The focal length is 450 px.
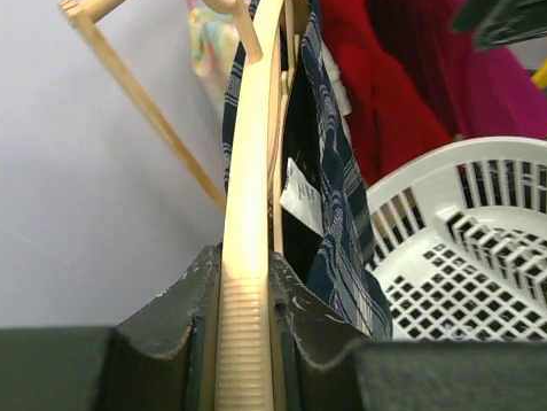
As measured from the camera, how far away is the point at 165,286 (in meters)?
0.958

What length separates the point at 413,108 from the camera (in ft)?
1.958

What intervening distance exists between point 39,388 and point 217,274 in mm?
88

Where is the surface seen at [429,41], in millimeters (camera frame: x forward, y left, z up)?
(656, -227, 238)

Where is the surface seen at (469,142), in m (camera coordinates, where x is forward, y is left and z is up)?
(0.663, -0.286, 0.092)

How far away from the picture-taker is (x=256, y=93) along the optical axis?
0.163 metres

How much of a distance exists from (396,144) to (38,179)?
0.566 metres

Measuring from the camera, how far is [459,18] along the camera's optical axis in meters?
0.404

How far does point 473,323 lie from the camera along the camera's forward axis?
25.74 inches

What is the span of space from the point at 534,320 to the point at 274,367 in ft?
2.072

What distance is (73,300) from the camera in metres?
0.832

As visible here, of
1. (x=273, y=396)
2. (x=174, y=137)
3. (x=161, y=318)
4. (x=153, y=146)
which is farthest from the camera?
(x=153, y=146)

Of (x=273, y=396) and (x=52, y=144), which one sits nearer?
(x=273, y=396)

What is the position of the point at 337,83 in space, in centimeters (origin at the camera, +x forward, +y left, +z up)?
(57.8, -8.2, 15.7)

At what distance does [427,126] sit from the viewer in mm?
636

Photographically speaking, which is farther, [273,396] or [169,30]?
[169,30]

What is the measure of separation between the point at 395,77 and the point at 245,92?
1.463 ft

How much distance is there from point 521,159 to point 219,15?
491 mm

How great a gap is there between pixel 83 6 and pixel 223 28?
0.215 m

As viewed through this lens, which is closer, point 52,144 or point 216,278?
point 216,278

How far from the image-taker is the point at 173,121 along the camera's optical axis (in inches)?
32.69

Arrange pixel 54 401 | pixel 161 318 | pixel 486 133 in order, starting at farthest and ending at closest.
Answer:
pixel 486 133 → pixel 161 318 → pixel 54 401

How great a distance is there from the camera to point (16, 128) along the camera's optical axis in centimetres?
66.8
